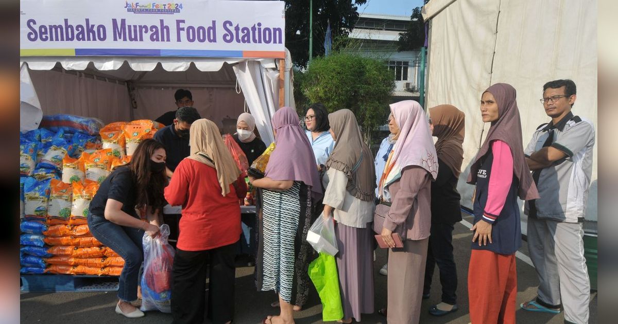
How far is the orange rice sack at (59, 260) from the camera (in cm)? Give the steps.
Endpoints: (45, 259), (74, 260)
Physical span ~ 28.2 cm
Span in pixels = sqrt((74 - 45)**2 + (260 - 259)**2) = 29 px
Focal length ~ 350 px
Depth = focal length * physical span / span in pixels = 350 * 28.2 / 29 = 340.3 cm
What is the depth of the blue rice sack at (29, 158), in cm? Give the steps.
Endpoints: (28, 141), (28, 175)
Physical span ~ 36.5 cm
Span in pixels = 175 - 141 = 34 px
Depth = focal length * physical span / span in pixels = 350 * 36.5 / 34 = 375.7 cm
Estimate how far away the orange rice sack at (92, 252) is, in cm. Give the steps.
Endpoints: (72, 254), (113, 252)
Physical span ~ 39.0 cm
Span in pixels = sqrt((113 - 72)**2 + (254 - 252)**2) = 41 px
Depth = focal length * physical span / span in pixels = 350 * 39.0 / 41 = 332.9 cm
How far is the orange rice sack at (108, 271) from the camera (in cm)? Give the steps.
Endpoints: (97, 273), (121, 272)
Physical span ~ 23.5 cm
Span in pixels = sqrt((121 - 97)**2 + (273 - 272)**2) = 24 px
Depth = focal length * physical span / span in pixels = 350 * 23.5 / 24 = 342.7 cm
